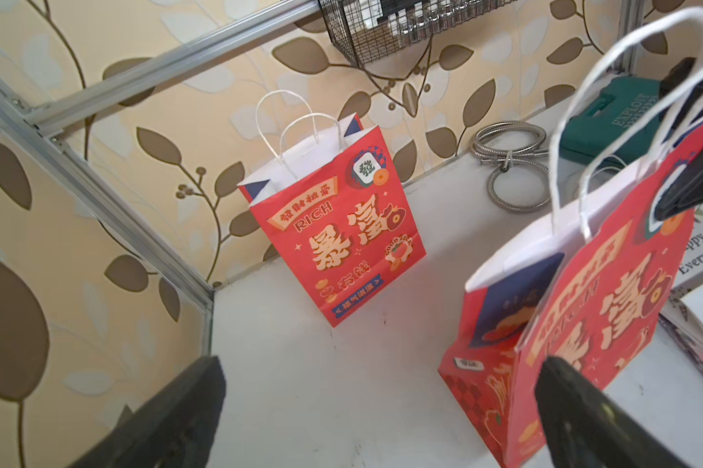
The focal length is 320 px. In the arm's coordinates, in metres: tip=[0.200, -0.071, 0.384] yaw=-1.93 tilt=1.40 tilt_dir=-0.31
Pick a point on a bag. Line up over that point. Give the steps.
Bag: at (611, 302)
Where the gripper would land: below the image
Error right in the image: about 0.132 m
Error up in the image: about 0.096 m
Image right, in the arm's axes = (cos(yaw), sin(yaw)) = (cos(-1.93), sin(-1.93)) = (-0.352, -0.936)
Image up, in the arm's axes = (-sin(yaw), cos(yaw)) = (0.936, -0.352)
Move = error right * image right + error up * image up = 0.132 * (-0.352, -0.936) + 0.096 * (0.936, -0.352) = (0.043, -0.157) m
New position = tip + move = (0.200, -0.071) + (0.043, -0.157) = (0.243, -0.228) m
Length of the move = sqrt(0.043^2 + (-0.157)^2) = 0.163 m
Lined up before the move (within 0.02 m)? 0.163 >= 0.02, so no
